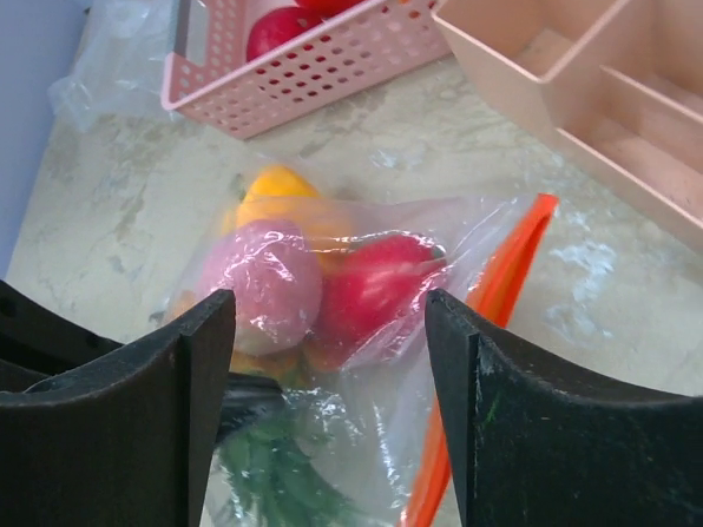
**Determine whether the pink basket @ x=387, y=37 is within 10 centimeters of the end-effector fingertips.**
no

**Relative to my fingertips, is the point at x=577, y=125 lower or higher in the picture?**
higher

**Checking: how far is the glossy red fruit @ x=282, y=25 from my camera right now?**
about 35.1 centimeters

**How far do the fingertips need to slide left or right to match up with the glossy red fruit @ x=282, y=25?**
3.7 centimeters to the left

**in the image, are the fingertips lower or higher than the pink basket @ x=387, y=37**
lower

